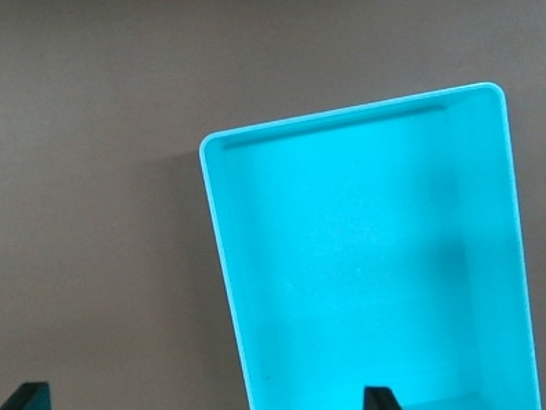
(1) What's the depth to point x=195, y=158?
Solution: 516 millimetres
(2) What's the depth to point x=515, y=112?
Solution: 520 millimetres
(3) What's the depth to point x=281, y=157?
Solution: 516 millimetres
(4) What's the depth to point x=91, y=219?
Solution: 520 millimetres
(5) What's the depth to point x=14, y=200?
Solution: 515 millimetres
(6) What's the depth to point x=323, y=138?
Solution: 515 millimetres
